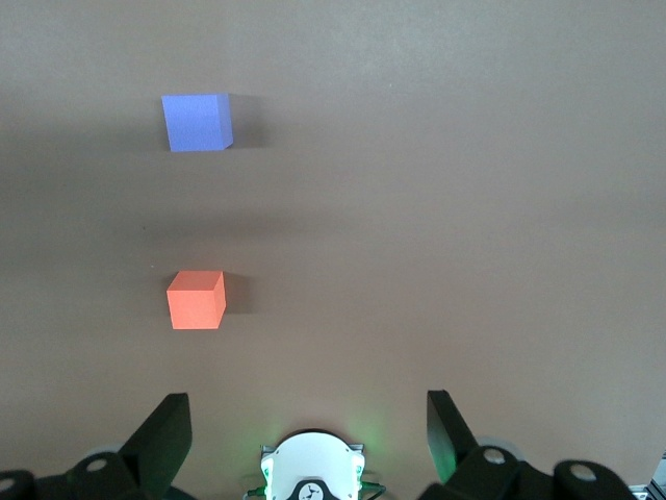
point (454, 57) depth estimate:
19 inches
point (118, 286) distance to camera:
23 inches
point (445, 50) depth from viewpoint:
19 inches
